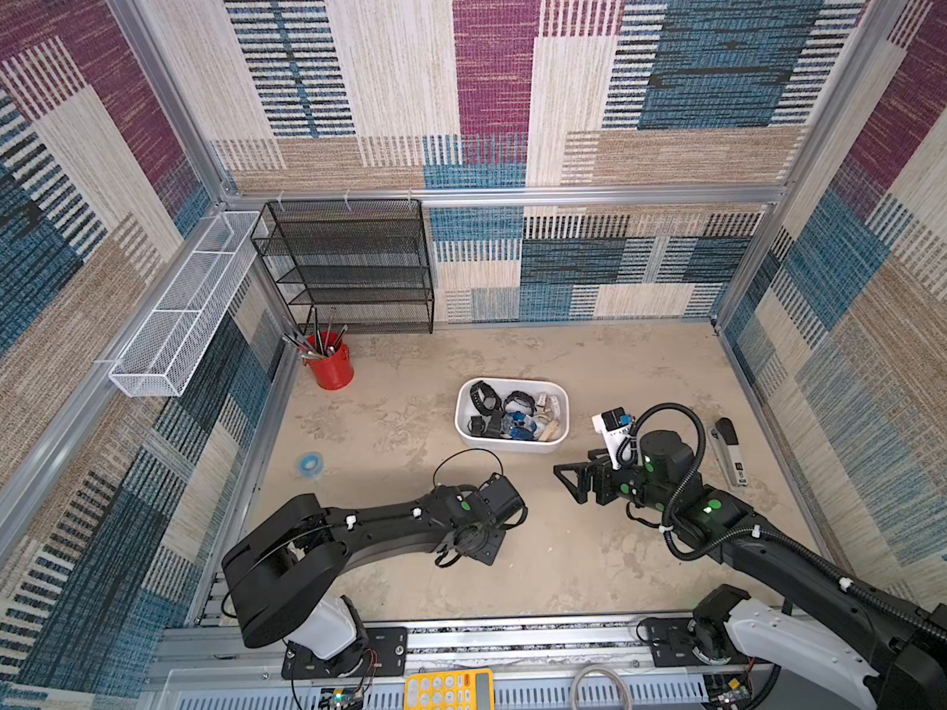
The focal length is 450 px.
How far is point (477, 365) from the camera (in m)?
1.148
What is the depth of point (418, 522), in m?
0.555
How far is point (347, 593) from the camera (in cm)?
81.3
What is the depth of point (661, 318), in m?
1.272
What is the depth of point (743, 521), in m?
0.567
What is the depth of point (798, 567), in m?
0.503
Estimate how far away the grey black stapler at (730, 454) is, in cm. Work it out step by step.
Actual size ≈ 14.4 cm
Opposite edges: (718, 420), (743, 487)
Size in the image = √((743 − 718)² + (487 − 420)²) = 72 px
Distance = focal length × actual size ÷ size in the image = 450 × 14.4 ÷ 72 = 90.0 cm
